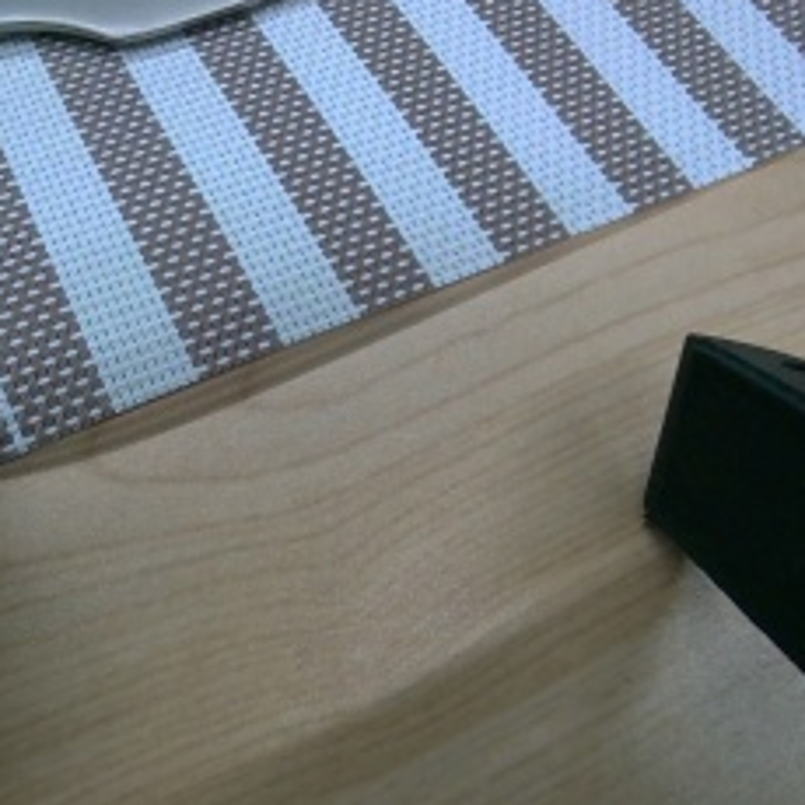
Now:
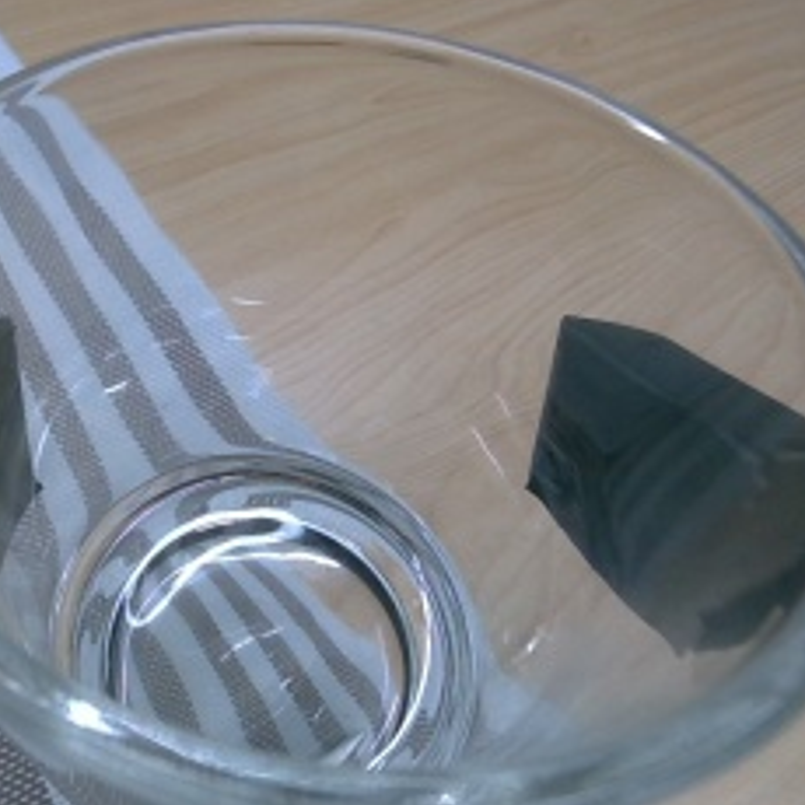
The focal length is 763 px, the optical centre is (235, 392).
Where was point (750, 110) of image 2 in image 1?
out of view
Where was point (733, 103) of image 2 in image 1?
out of view
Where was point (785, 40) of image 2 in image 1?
out of view
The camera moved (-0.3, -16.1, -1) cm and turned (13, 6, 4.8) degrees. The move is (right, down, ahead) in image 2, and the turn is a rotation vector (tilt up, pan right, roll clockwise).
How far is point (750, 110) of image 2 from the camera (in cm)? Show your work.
Same point in image 1: out of view, so can't triangulate
Estimated depth ≈ 35.6 cm
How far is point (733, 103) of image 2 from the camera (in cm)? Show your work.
Same point in image 1: out of view, so can't triangulate
Estimated depth ≈ 35.7 cm
